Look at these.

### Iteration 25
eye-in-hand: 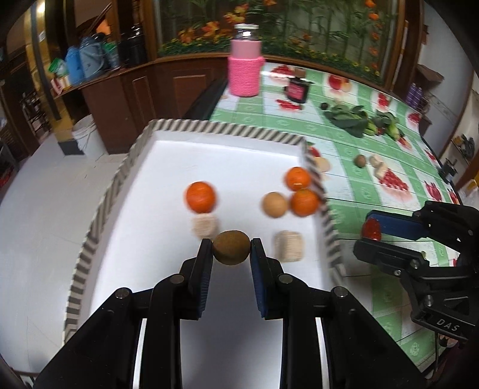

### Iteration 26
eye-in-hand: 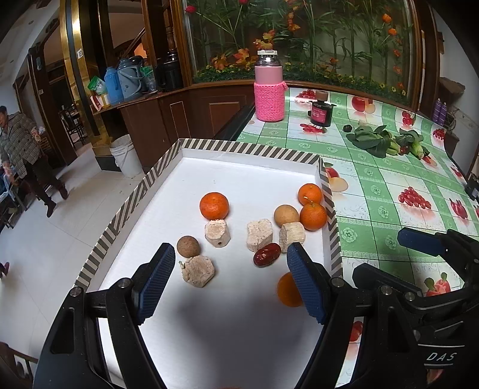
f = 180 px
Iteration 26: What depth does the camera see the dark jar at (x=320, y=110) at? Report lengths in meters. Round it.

0.38

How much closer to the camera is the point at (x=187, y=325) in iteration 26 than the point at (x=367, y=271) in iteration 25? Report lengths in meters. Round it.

0.03

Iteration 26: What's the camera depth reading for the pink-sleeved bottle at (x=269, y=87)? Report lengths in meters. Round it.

0.37

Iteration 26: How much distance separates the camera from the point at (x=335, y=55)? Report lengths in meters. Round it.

0.83

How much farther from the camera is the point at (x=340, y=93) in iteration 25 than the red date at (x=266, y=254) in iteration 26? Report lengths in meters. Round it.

0.29

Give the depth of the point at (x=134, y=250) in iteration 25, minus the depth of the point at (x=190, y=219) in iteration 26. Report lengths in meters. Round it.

-0.05

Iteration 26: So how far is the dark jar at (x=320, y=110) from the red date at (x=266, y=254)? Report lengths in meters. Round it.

0.39

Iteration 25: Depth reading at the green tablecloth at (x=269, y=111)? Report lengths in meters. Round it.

0.36

